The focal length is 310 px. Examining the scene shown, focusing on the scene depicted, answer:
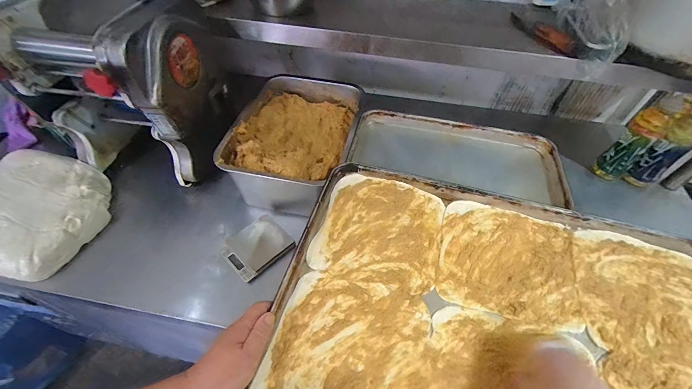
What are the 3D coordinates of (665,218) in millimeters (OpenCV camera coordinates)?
(787, 58, 759)

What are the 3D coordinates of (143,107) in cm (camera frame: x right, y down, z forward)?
(-35.7, -15.3, 54.2)

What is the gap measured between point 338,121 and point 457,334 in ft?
1.82

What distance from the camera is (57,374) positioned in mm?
1095

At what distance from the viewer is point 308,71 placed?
41.67 inches

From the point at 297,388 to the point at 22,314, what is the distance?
106.3 cm

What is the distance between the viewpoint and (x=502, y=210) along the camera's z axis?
0.51 metres

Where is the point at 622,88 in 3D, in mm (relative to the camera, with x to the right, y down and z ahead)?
(815, -312, 909)

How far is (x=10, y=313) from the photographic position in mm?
894

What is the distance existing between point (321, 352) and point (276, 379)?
0.06 meters

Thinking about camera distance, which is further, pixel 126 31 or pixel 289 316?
pixel 126 31

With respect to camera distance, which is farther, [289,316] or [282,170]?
[282,170]

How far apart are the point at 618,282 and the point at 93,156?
40.83 inches

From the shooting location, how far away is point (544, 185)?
0.61m

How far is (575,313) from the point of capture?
408 mm

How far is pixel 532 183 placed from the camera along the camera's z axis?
0.61 meters

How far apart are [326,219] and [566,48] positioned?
1.841 ft

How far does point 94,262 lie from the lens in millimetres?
639

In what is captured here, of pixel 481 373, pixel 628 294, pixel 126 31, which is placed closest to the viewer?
pixel 481 373

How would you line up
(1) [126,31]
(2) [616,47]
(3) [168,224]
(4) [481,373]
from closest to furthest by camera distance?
(4) [481,373]
(1) [126,31]
(2) [616,47]
(3) [168,224]

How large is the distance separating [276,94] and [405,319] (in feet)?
2.12

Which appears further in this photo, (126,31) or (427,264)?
(126,31)

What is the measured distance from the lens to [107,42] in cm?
47.8
